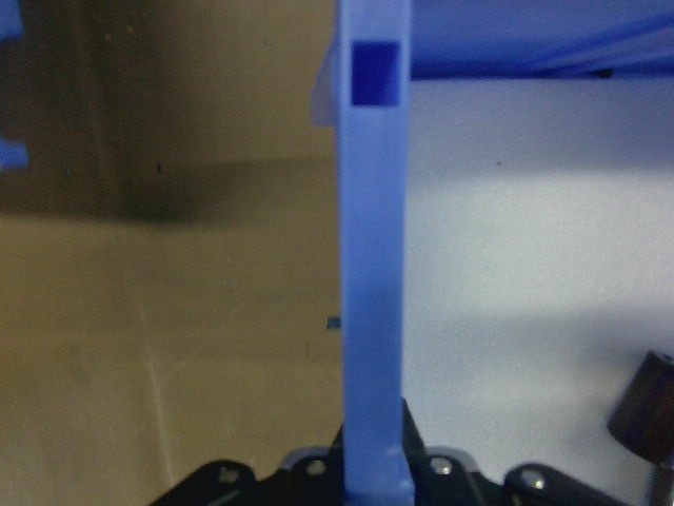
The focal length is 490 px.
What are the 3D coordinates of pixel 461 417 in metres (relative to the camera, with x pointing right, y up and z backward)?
(0.056, -0.078, -0.228)

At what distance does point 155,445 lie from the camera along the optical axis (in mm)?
376

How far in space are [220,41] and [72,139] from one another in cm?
11.3

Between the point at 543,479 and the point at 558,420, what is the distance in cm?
13.9

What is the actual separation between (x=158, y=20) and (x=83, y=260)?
0.535 ft

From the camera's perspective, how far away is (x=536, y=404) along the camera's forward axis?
0.23 metres

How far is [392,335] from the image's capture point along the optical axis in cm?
8.7

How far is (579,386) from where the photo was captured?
0.740ft

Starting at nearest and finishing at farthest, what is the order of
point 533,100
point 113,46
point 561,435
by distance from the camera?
point 533,100 < point 561,435 < point 113,46

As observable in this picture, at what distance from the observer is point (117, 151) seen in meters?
0.31

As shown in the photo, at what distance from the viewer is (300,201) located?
0.32 metres

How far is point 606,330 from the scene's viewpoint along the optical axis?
8.59 inches

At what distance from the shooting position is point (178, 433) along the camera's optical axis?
0.37 metres

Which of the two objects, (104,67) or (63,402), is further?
(63,402)

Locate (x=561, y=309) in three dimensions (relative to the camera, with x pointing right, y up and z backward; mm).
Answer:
(98, -25, -215)

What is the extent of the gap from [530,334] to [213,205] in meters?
0.21

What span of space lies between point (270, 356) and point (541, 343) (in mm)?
199

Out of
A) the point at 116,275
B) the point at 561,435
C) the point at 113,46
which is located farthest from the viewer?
the point at 116,275

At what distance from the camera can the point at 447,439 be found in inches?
9.08

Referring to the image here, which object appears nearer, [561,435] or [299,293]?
[561,435]

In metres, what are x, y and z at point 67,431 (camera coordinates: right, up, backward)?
(-0.209, -0.137, -0.370)

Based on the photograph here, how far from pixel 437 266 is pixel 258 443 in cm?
24.4
